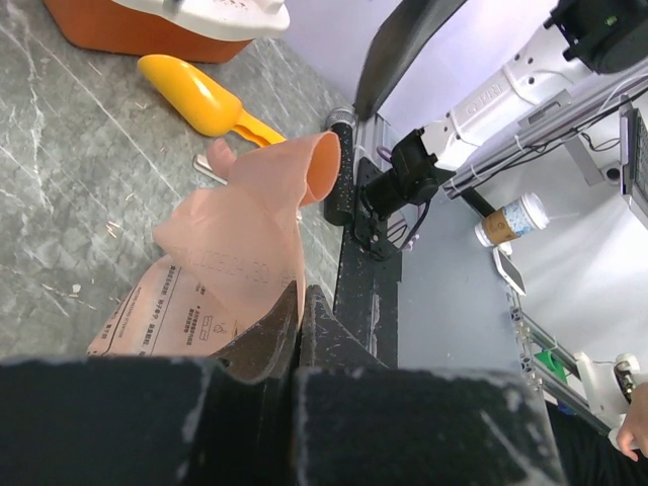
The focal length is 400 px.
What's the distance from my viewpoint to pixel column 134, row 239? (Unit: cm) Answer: Approximately 35.3 centimeters
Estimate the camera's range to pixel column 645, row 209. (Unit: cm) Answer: Approximately 66.0 centimeters
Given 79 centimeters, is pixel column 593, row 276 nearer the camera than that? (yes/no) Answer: No
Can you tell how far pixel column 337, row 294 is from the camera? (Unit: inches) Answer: Approximately 20.0 inches
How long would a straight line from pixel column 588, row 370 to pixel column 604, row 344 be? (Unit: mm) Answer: Approximately 418 millimeters
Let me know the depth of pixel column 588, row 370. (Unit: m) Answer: Approximately 0.920 meters
